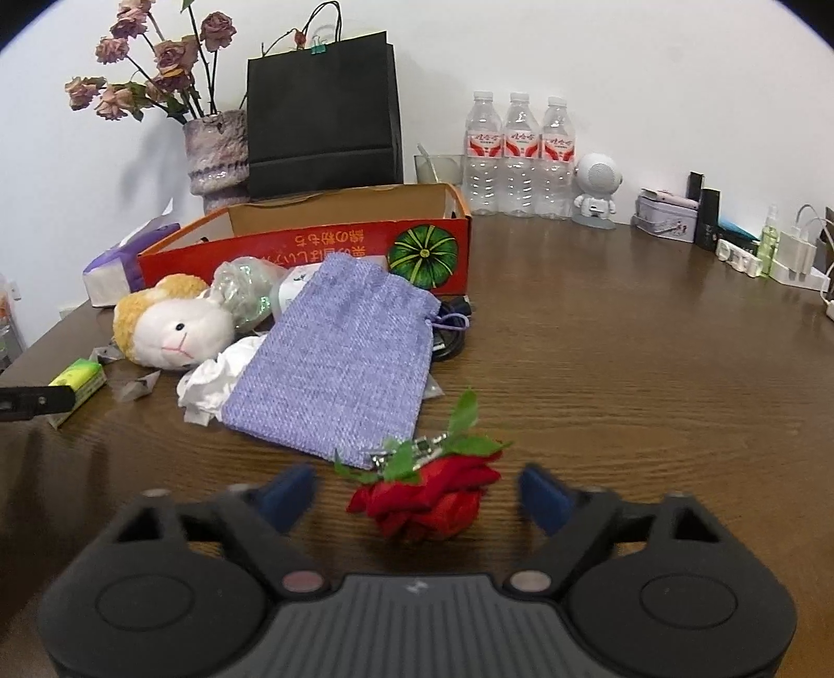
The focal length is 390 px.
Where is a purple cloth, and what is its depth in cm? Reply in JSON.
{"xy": [337, 375], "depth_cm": 20.6}
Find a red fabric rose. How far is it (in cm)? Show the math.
Position in the image: (438, 507)
Edges: (376, 522), (500, 478)
Size in the image = √((500 − 376)² + (522 − 478)²) = 132 px
True size ≈ 4.5 cm
Distance = focal length × true size ÷ size in the image = 390 × 4.5 ÷ 132 = 13.3 cm
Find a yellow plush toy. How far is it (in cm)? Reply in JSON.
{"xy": [169, 326], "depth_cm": 22.3}
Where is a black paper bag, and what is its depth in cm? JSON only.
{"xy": [322, 111], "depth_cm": 49.5}
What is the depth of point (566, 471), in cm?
17.4
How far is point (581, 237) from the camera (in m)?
0.52
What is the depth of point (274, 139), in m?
0.52
